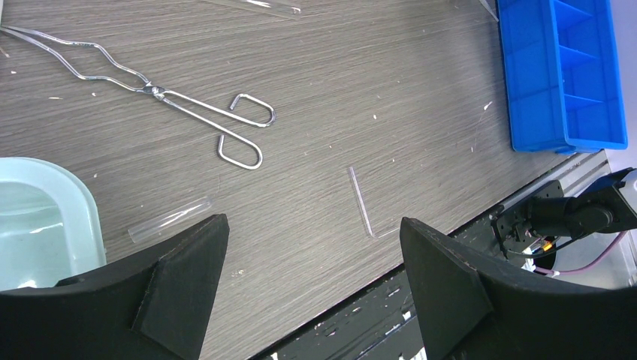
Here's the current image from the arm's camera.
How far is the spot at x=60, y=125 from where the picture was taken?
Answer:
0.273 metres.
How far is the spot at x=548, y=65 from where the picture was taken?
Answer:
0.493 metres.
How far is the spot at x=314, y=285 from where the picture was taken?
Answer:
0.363 metres.
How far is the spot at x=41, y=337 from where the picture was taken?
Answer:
0.053 metres.
